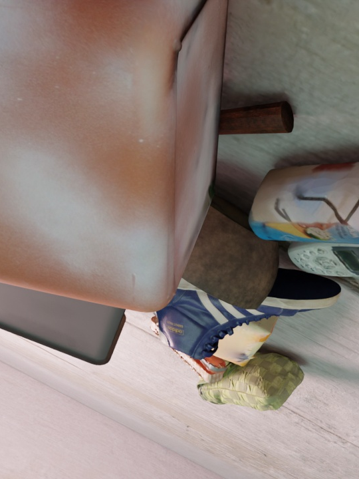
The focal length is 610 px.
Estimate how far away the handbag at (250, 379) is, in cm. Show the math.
Opposite edges: (199, 381), (302, 381)
Actual size across the view ≈ 17.6 cm
Apparent size = 302 - 199 = 103 px
Distance from the camera = focal length · actual size / apparent size = 610 · 17.6 / 103 = 104.2 cm
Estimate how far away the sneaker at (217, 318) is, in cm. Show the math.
Opposite edges: (169, 346), (329, 279)
Actual size across the view ≈ 21.5 cm
Apparent size = √((329 - 169)² + (346 - 279)²) = 173 px
Distance from the camera = focal length · actual size / apparent size = 610 · 21.5 / 173 = 75.8 cm
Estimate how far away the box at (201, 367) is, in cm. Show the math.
Opposite edges: (150, 327), (223, 374)
Actual size across the view ≈ 14.8 cm
Apparent size = √((223 - 150)² + (374 - 327)²) = 87 px
Distance from the camera = focal length · actual size / apparent size = 610 · 14.8 / 87 = 103.8 cm
